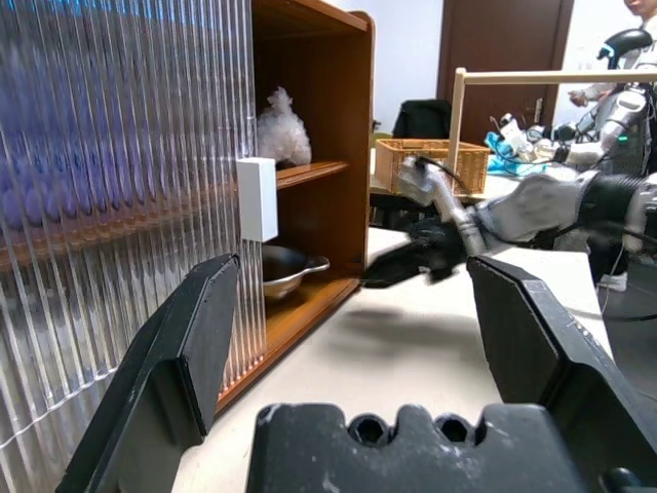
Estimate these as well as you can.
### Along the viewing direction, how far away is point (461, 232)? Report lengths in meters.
Looks like 0.412 m.

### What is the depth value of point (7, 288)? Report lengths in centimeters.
16.7 cm.

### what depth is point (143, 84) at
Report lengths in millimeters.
It's about 205 mm away.

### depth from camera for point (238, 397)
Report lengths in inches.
Maybe 13.0 in.

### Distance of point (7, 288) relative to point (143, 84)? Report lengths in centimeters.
Roughly 11.5 cm.

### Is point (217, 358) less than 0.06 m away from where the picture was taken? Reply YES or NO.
NO

